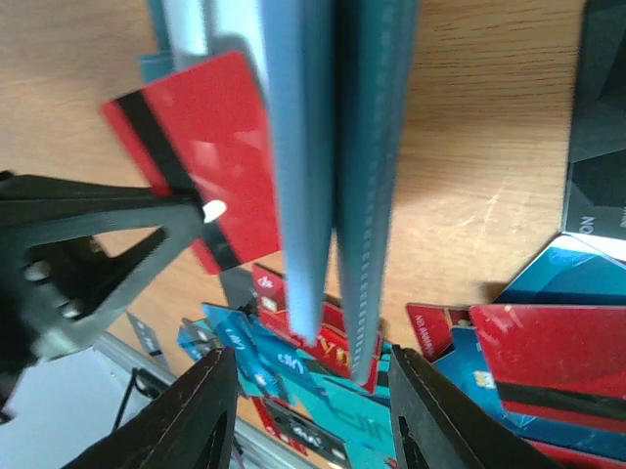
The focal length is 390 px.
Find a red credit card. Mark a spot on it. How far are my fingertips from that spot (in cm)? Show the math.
Where the fingertips would meet: at (312, 368), depth ≈ 9.5 cm
Red credit card: at (194, 131), depth ≈ 13.8 cm
Forward = object depth - fingertip depth = 13.8 - 9.5 = 4.3 cm
Right of the fingertips ≈ -4.2 cm
Down from the fingertips ≈ -7.0 cm
Straight-line distance = √(forward² + right² + down²) = √(4.3² + (-4.2)² + (-7.0)²) = 9.2 cm
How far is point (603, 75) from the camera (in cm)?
8.8
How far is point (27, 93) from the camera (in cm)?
28.2
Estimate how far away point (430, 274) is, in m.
0.151
